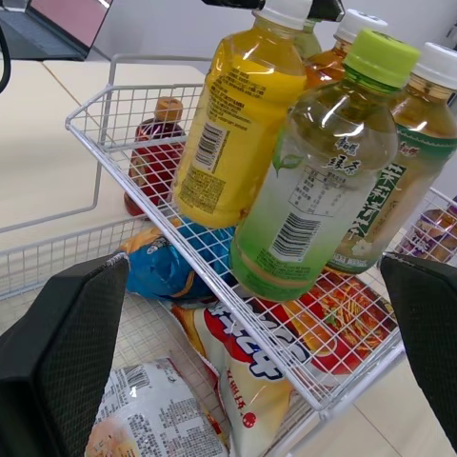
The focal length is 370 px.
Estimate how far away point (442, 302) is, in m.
0.075
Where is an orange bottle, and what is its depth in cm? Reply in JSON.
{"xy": [325, 69], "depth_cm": 24.5}
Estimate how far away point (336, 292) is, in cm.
32.8
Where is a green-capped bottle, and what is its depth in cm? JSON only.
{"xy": [337, 137], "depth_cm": 17.2}
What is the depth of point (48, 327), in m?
0.063
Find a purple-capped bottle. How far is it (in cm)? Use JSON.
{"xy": [439, 232], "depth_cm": 47.1}
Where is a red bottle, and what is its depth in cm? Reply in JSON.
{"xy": [153, 166], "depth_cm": 41.4}
